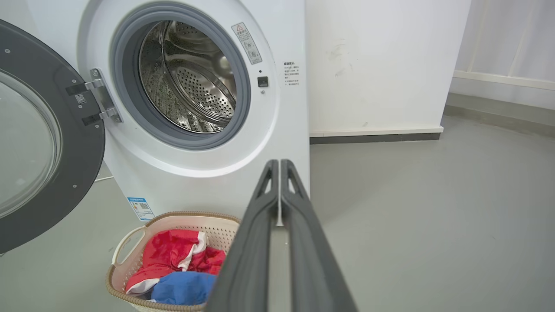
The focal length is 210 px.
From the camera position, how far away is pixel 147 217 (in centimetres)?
74.9

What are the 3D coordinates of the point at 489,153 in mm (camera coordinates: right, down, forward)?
(990, -1, 944)

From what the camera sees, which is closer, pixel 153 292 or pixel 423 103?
pixel 153 292

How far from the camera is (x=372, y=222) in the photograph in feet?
2.313

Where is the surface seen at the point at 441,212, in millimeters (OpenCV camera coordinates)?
(559, 200, 701)

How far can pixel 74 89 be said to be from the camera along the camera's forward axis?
18.57 inches

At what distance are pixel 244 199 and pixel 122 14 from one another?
53.2cm

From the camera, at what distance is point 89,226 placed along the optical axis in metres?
0.817

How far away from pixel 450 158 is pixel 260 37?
1009 millimetres

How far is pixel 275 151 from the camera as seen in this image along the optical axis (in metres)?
0.540

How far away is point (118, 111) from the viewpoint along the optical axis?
561mm

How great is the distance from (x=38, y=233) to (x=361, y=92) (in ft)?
3.954

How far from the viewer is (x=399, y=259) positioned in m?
0.585

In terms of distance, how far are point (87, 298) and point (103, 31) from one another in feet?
2.318

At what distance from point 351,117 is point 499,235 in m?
0.709

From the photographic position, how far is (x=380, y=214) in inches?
28.71

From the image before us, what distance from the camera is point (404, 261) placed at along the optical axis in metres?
0.580

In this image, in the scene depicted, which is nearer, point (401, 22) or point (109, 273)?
point (109, 273)

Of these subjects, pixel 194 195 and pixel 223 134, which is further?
pixel 194 195

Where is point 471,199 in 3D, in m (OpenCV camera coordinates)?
(0.697, 0.164, 0.733)

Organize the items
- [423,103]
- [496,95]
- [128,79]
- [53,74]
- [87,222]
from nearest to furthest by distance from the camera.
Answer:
[53,74] < [128,79] < [87,222] < [423,103] < [496,95]

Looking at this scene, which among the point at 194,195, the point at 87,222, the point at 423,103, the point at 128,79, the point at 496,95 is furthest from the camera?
the point at 496,95

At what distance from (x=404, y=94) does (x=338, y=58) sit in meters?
0.357
